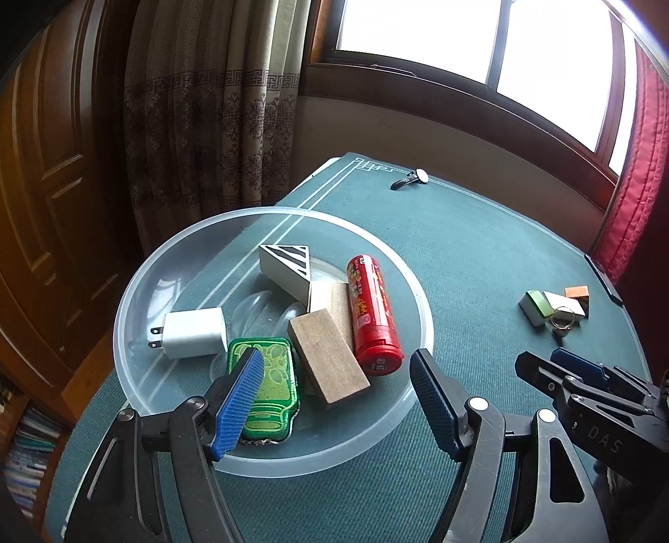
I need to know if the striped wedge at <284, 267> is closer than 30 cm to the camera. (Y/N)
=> Y.
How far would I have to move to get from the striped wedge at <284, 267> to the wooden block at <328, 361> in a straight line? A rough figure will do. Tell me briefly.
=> ~8 cm
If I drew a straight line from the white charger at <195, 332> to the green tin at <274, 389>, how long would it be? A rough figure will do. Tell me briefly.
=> My estimate is 6 cm.
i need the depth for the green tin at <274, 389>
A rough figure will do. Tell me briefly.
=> Estimated at 13 cm.
